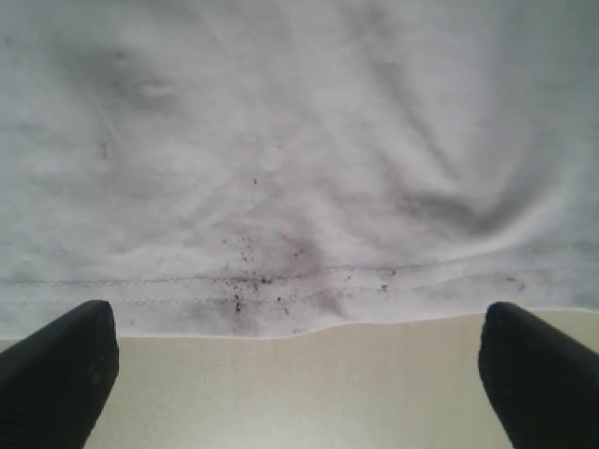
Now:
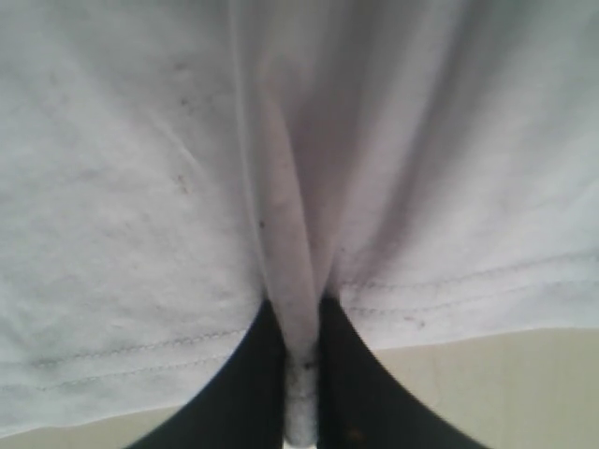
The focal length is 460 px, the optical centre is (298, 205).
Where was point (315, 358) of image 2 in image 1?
on the gripper
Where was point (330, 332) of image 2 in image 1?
on the gripper
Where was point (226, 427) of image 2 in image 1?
on the gripper
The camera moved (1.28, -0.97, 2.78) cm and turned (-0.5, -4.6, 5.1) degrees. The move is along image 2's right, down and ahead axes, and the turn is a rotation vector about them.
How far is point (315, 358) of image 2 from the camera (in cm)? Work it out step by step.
In image 1: it moves with the camera, so can't triangulate
Depth by eye ≈ 9.2 cm
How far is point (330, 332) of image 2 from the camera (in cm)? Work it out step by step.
In image 1: it moves with the camera, so can't triangulate
Depth by eye ≈ 9.7 cm
